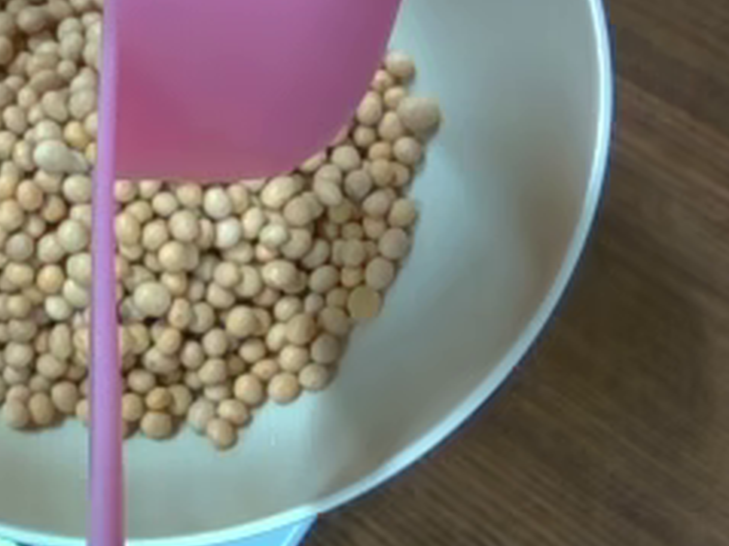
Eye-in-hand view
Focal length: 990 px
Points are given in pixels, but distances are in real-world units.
A straight line from the point at column 376, row 102 to the point at column 28, row 10 would be 8.3 cm long.
The segment joining the point at column 718, row 160 and the point at column 520, row 520 has a length of 10.9 cm.
The range from the camera to the point at column 208, row 144 is 11.3 cm.
A straight line from the point at column 208, row 144 to the point at column 230, row 330 would be 11.1 cm long.
The distance from the camera to the point at column 28, row 10 is 21.9 cm.
The distance between the lens and the point at column 520, row 520 is 26.4 cm.
Measured from the camera, the point at column 590, row 80 is 18.2 cm away.
The camera is separated from the point at column 718, row 160 by 29.2 cm.
